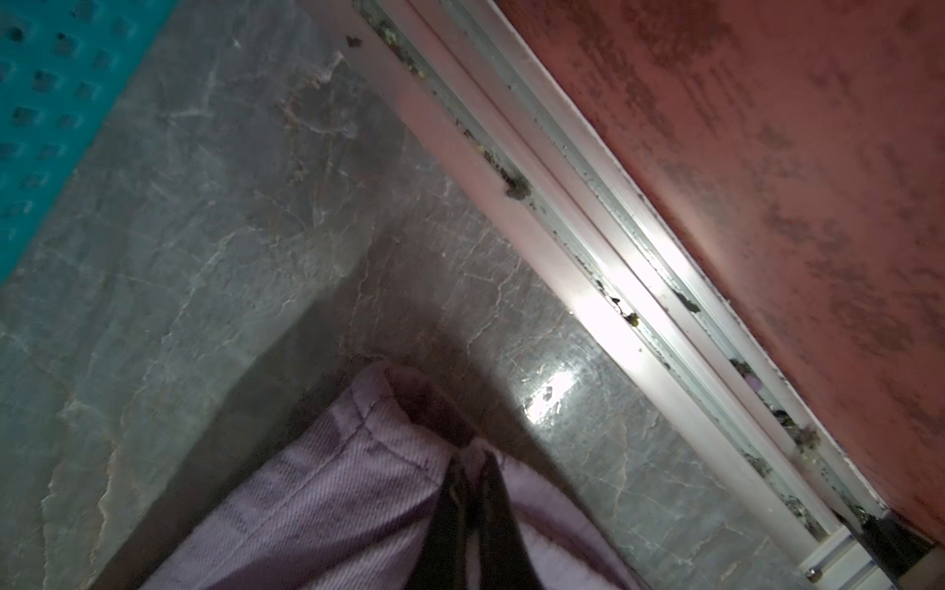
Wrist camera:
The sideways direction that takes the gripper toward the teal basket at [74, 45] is left.
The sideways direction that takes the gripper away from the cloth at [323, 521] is right.
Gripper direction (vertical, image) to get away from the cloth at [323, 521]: up.
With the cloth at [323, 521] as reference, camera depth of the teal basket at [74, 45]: closer.
